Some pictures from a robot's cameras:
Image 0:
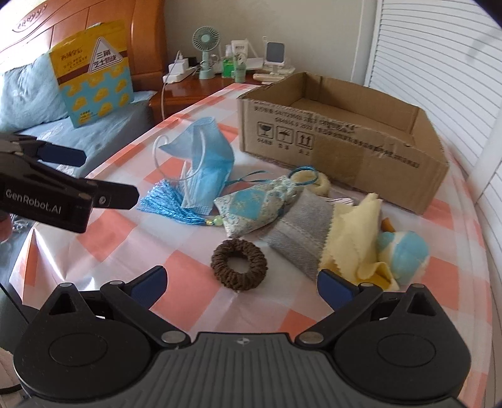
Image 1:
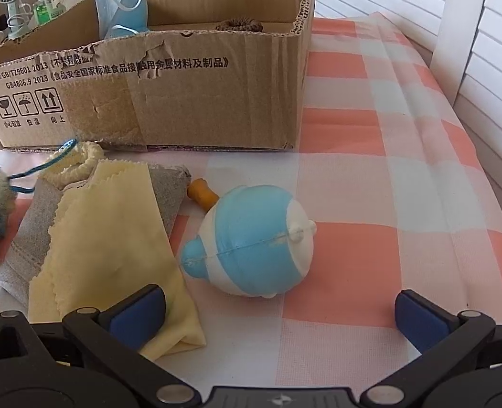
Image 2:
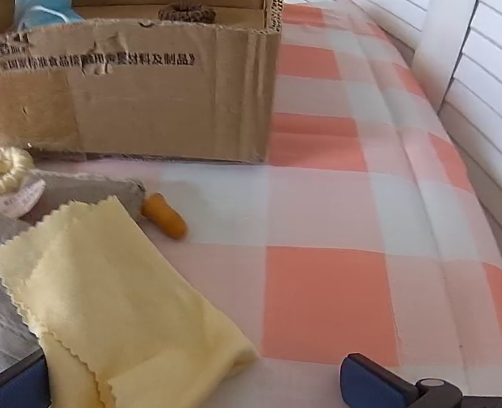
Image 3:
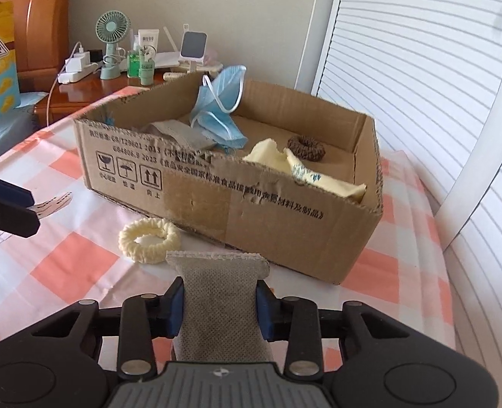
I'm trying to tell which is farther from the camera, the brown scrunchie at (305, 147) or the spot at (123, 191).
That would be the brown scrunchie at (305, 147).

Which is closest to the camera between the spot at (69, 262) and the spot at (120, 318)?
The spot at (120, 318) is closest.

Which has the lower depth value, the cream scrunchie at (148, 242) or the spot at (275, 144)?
The cream scrunchie at (148, 242) is nearer the lens.

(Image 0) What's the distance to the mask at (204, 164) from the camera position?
23.3cm or so.

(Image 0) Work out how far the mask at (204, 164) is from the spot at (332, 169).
14.1cm or so.

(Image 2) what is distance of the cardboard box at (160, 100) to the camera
It's roughly 19.8cm from the lens.

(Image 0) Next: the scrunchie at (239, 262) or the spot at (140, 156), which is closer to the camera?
The scrunchie at (239, 262), I think.

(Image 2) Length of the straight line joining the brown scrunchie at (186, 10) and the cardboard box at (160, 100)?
18.0cm

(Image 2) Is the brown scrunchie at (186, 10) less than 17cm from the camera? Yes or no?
No

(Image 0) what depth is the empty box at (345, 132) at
It's roughly 21.0cm from the lens.

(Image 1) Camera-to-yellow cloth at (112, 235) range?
About 13.7cm.

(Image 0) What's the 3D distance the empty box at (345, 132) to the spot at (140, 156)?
Best guess: 26.9cm.

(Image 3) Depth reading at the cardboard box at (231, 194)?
The cardboard box at (231, 194) sits about 19.1cm away.

